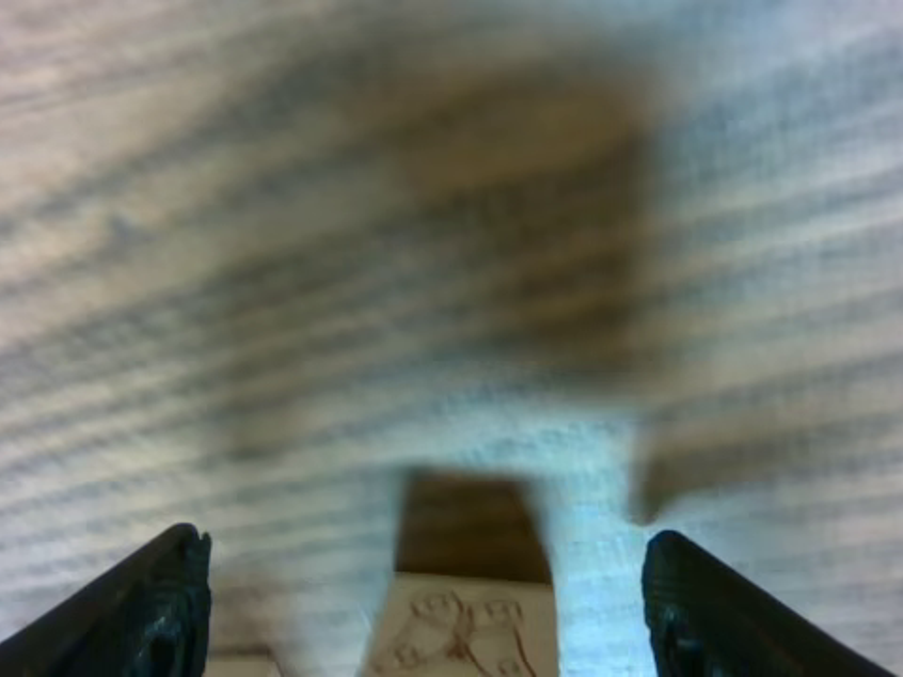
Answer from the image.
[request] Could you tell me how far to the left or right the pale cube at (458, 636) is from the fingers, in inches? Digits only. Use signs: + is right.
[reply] +0.1
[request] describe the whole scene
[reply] Close-up, blurry view of a streaky wood-grain surface with soft dark shadows across it. A pale block with a brown line drawing on top sits at the bottom centre between two black fingertips, cut off by the frame. A sliver of another pale object shows at the bottom edge near the left fingertip.
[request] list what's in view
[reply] Two black gripper fingertips, a pale block with brown line markings, part of another pale object at the bottom edge, and a wood-grain surface with shadows on it.
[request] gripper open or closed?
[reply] Open, fingers wide apart
